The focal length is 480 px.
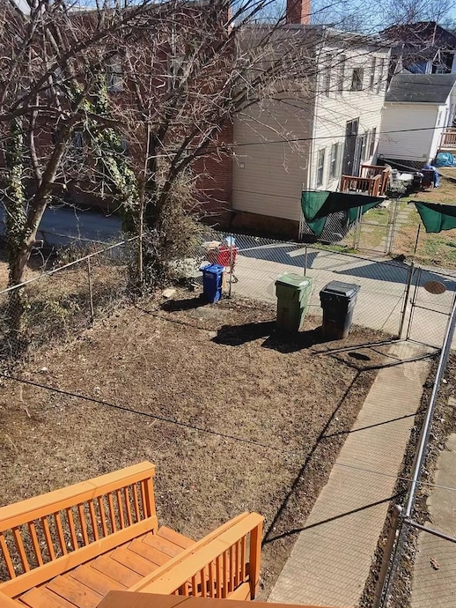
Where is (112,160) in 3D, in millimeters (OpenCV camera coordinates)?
(-2584, -3191, 10586)

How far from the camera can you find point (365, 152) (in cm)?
2234

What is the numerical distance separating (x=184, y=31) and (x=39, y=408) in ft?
23.5

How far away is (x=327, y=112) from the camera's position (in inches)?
631

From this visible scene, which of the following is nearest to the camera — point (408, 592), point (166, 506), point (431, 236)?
point (408, 592)

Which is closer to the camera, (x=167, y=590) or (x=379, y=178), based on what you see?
(x=167, y=590)

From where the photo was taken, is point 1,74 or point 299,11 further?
point 299,11

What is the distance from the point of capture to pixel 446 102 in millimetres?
25383

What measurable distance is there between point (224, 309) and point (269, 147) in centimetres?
720

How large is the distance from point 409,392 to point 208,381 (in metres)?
3.42

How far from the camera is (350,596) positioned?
475 centimetres

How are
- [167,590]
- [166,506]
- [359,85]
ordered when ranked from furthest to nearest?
[359,85] > [166,506] > [167,590]

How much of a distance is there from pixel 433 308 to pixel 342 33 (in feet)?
25.3

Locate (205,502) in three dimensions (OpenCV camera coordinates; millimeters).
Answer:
(-274, 2404, 5782)

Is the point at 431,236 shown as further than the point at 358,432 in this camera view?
Yes

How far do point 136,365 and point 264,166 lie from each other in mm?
9735

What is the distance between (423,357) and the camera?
9.12 m

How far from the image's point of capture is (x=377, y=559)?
16.9 feet

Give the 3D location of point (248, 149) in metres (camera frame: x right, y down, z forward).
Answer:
(0.69, -5.21, 16.07)

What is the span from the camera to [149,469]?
442 centimetres

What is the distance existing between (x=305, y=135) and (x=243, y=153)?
221 cm

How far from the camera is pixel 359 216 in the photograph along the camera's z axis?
1505 cm

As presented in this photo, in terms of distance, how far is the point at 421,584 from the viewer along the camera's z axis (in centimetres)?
491
